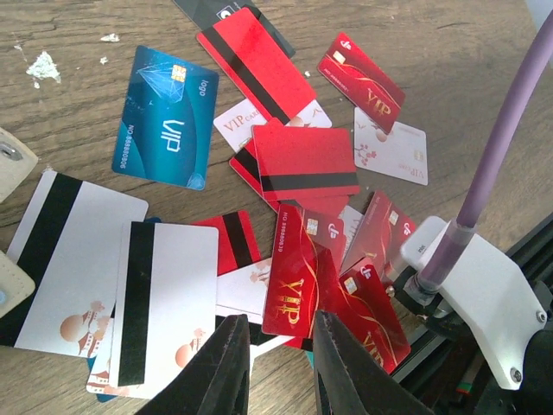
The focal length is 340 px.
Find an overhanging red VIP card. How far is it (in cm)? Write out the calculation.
Position in the image: (309, 239)
Edge pixels: (295, 335), (314, 212)
Apparent size = √((314 - 295)² + (335 - 212)²) = 124 px
Actual size ≈ 8.5 cm
Distance = focal length · actual size / apparent size = 340 · 8.5 / 124 = 23.3 cm
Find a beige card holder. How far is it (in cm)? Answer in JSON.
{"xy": [18, 160], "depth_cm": 14.9}
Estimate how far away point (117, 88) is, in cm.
20.0
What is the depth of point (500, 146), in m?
0.117
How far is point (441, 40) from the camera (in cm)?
36.7
